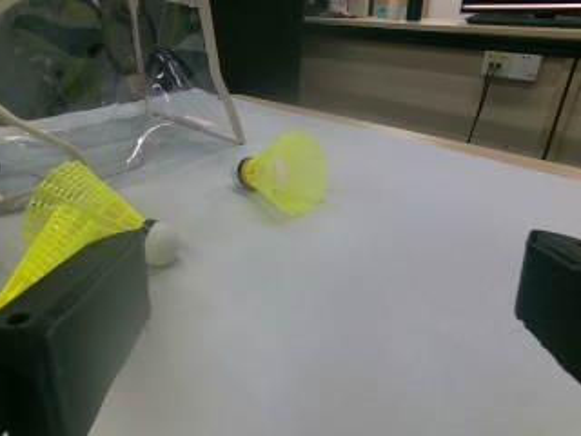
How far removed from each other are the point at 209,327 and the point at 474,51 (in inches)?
57.54

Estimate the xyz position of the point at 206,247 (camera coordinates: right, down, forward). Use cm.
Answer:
(-5.7, 2.0, 26.7)

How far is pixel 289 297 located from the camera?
0.734 feet

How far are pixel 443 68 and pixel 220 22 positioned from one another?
2.709ft

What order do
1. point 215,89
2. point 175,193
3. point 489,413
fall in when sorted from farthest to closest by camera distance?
point 215,89 → point 175,193 → point 489,413

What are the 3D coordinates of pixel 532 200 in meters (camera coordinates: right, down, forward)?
(0.207, -0.015, 0.331)

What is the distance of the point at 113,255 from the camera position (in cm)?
7.4

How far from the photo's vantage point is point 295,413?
160 mm

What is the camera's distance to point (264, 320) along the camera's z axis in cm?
20.7

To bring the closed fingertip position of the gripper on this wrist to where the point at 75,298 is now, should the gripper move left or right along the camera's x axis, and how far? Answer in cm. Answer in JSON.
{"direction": "left", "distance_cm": 4.4}

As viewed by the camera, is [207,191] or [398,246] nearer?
[398,246]

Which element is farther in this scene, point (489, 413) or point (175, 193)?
point (175, 193)

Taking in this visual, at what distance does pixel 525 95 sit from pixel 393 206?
125.5 cm

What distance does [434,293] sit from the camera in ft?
0.741

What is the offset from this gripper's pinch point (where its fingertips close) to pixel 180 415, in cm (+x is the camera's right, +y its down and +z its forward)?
(-5.5, 7.4, 4.8)

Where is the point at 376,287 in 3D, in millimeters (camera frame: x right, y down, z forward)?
(51, 41, 230)

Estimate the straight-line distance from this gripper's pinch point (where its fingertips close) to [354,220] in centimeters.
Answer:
19.2

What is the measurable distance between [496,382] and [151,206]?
0.872ft

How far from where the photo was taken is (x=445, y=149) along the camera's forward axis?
1.431 feet

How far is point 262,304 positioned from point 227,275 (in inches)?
1.37

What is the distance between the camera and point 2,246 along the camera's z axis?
26.7 cm

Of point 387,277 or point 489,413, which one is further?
point 387,277

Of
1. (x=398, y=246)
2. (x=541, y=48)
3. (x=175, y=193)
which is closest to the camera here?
(x=398, y=246)

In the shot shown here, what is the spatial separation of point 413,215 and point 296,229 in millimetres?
94

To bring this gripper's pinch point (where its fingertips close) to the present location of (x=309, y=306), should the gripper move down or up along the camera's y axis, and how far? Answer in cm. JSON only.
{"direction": "down", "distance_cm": 4.2}

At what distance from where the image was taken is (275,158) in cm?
32.2

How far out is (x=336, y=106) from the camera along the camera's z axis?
1794 mm
